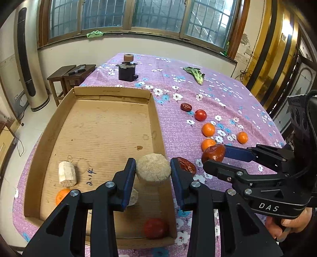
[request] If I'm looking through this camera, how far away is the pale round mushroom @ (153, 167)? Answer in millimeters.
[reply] 109 millimeters
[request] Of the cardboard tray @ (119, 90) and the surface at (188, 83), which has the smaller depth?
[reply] The cardboard tray @ (119, 90)
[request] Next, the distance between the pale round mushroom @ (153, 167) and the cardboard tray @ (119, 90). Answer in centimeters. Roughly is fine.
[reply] 23 centimeters
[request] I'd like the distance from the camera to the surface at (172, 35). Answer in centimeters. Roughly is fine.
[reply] 109 centimeters
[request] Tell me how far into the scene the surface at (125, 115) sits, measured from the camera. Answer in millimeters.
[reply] 266 millimeters
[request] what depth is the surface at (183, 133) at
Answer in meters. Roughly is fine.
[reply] 0.26 meters
